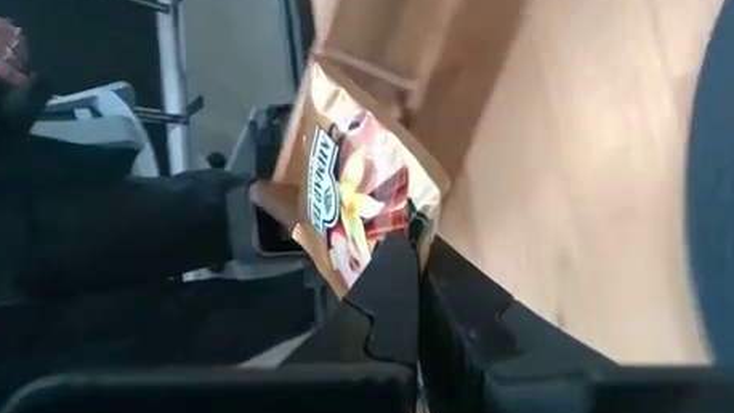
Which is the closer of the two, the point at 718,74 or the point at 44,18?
the point at 718,74

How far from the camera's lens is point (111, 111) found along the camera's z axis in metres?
1.307

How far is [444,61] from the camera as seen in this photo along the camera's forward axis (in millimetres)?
245

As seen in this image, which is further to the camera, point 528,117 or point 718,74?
point 528,117

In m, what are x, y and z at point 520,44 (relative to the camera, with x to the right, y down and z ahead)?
(0.071, -0.075, 0.237)

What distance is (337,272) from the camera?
0.130m

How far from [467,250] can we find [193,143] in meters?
1.943

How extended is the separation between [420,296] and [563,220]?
156 mm

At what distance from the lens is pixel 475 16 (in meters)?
0.246

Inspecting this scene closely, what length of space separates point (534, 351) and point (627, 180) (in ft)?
0.548

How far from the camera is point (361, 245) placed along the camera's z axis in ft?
0.392

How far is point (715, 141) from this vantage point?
0.605ft

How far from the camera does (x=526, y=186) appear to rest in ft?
0.772

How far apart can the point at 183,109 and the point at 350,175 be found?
2150mm

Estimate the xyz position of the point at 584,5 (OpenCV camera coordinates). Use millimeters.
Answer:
(92, -85, 216)

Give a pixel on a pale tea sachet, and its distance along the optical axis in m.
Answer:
(351, 199), 0.121 m

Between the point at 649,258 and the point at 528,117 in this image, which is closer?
the point at 649,258

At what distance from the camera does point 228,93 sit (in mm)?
1864
